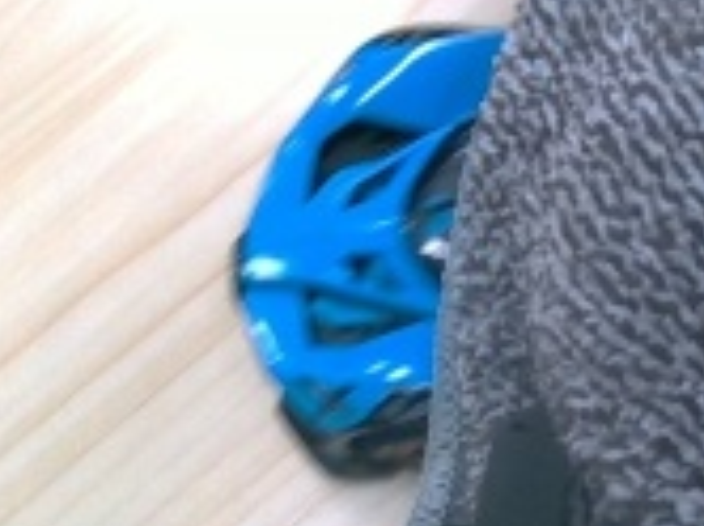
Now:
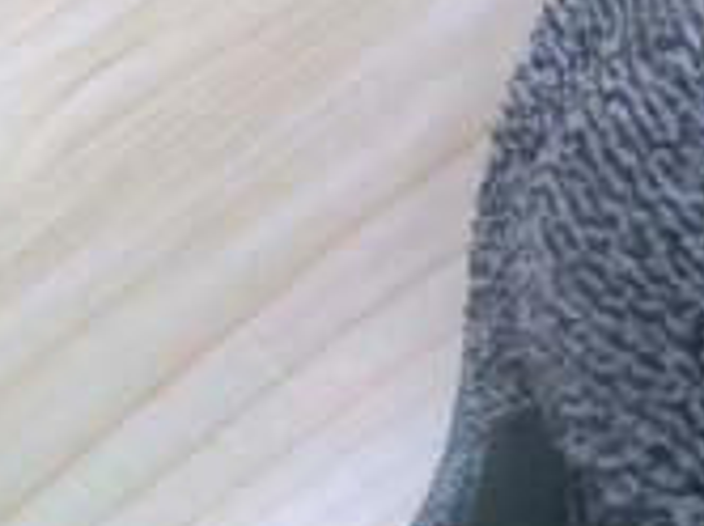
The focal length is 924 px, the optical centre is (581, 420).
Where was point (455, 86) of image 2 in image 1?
out of view
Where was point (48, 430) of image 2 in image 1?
out of view
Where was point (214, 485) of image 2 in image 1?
out of view
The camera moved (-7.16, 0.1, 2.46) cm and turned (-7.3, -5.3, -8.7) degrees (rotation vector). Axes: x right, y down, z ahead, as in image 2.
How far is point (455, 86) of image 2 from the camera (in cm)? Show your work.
Same point in image 1: out of view, so can't triangulate
Depth by eye: about 14.7 cm
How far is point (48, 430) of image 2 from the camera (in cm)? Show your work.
Same point in image 1: out of view, so can't triangulate
Depth by eye: about 14.7 cm
